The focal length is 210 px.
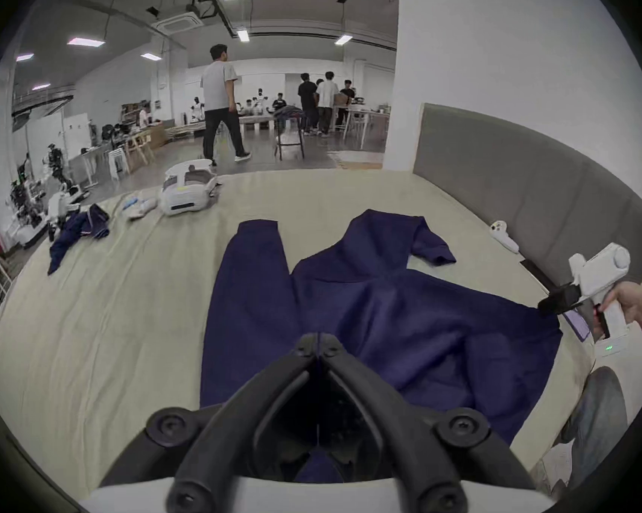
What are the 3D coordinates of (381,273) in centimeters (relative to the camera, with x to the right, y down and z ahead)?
(11.1, 3.1, 38.4)

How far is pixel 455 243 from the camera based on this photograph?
50.6 cm

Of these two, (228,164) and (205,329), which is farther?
(228,164)

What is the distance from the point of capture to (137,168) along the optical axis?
114.31 inches

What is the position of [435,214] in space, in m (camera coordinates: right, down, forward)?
(0.376, -0.134, 0.630)

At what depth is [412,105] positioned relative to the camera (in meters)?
0.95

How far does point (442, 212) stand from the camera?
2.124 feet

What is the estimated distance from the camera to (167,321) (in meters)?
0.28

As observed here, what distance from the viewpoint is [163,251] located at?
41.4cm

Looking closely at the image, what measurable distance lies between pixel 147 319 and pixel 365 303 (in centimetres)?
37.1

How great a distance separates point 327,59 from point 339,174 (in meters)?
6.57

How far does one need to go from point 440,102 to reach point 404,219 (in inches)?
29.27

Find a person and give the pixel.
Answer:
[219, 102]

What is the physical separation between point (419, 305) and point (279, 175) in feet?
2.39

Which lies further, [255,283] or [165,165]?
[165,165]

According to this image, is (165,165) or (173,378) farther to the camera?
(165,165)

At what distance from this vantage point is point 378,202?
66.4 cm

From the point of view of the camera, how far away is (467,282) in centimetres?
39.4
